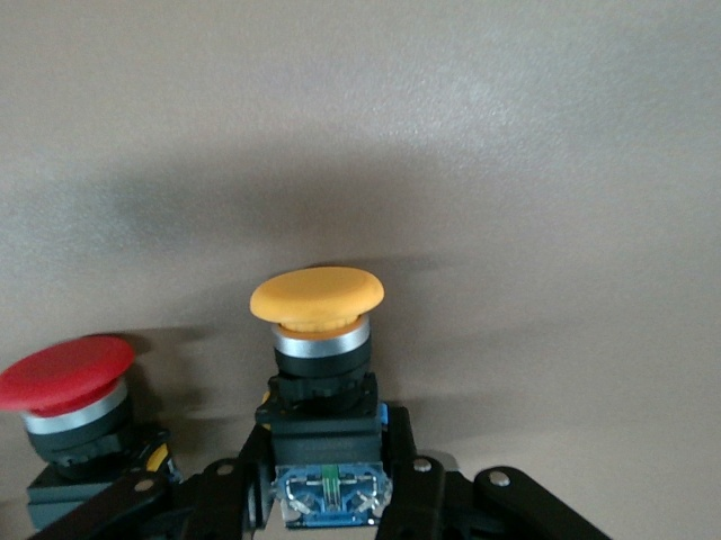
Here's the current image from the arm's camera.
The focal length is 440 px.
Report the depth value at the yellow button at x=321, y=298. about 0.132 m
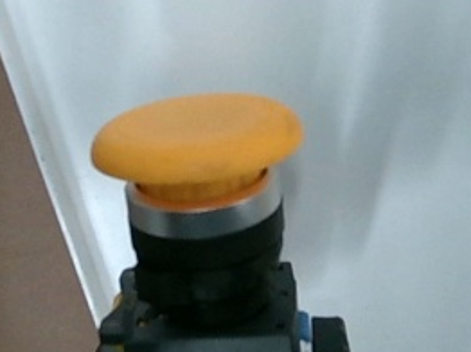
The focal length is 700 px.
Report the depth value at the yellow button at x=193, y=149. about 0.135 m
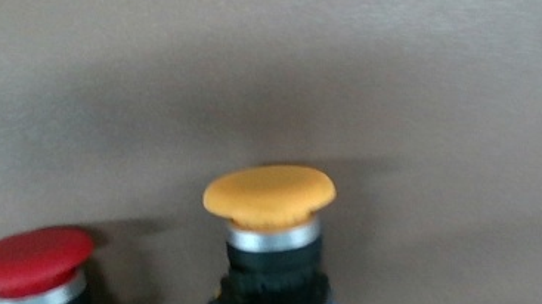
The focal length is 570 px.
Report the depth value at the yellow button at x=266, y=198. about 0.171 m
